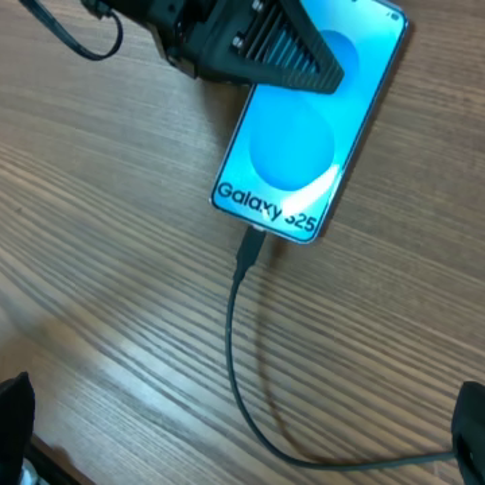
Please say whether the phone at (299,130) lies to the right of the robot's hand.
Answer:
yes
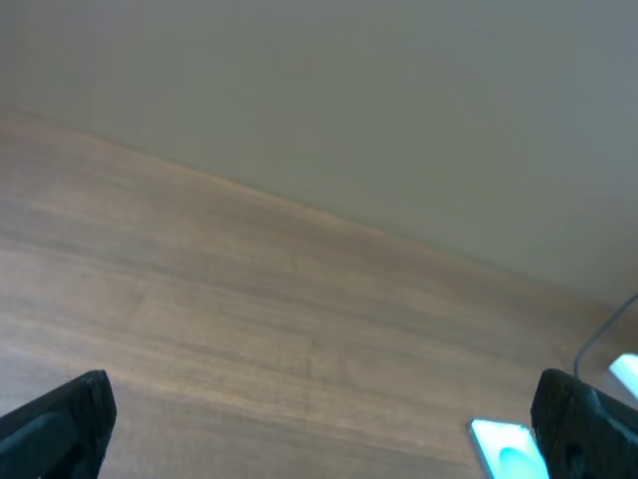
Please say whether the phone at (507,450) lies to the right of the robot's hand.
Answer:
yes
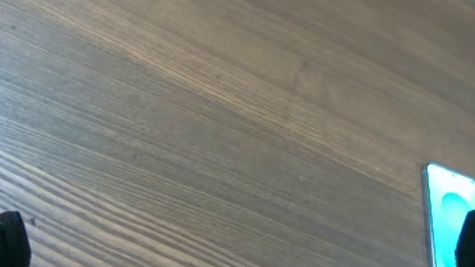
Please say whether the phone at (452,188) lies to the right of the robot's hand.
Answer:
yes
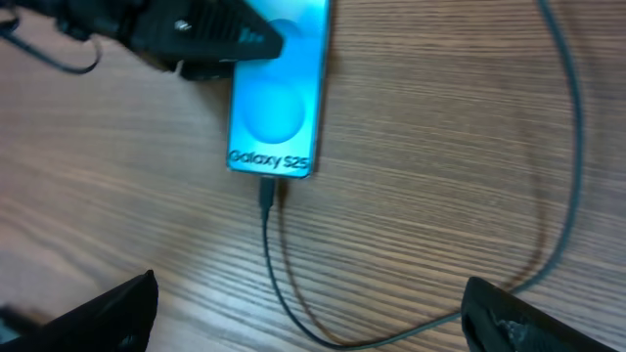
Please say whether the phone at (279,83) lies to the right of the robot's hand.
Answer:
no
